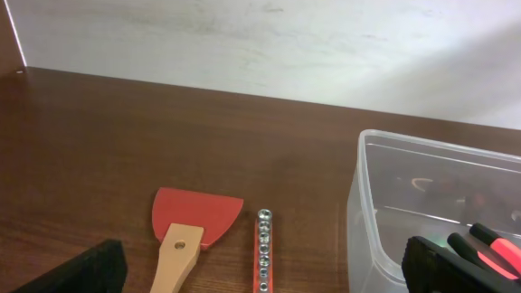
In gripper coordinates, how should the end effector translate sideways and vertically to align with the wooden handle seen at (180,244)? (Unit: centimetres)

left by 8.0, down by 12.9

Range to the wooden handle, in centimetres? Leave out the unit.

27.5

